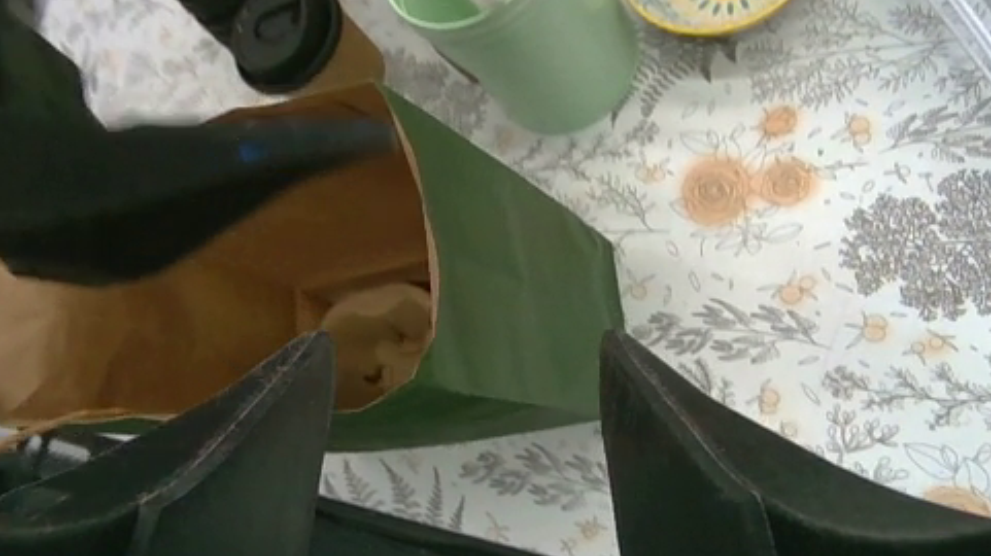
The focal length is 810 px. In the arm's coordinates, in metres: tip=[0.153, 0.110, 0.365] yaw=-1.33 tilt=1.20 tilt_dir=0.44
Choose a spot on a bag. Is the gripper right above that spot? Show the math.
Bag: pixel (462, 295)
Going straight down, the gripper lands at: (756, 437)
Offset right in the image ≈ -0.069 m
Offset up in the image ≈ 0.044 m
Image right, in the arm's axes = (cos(yaw), sin(yaw)) = (cos(-1.33), sin(-1.33)) = (0.238, -0.971)
Image up, in the arm's axes = (-sin(yaw), cos(yaw)) = (0.971, 0.238)
Move = offset right × image right + offset up × image up = -0.069 × (0.238, -0.971) + 0.044 × (0.971, 0.238) = (0.026, 0.077) m
Target = tip + move = (0.153, 0.110) + (0.026, 0.077) = (0.179, 0.187) m
Length of the move = √(0.026² + 0.077²) = 0.081 m
Lined up (within 0.02 m)? 0.081 ≥ 0.02, so no
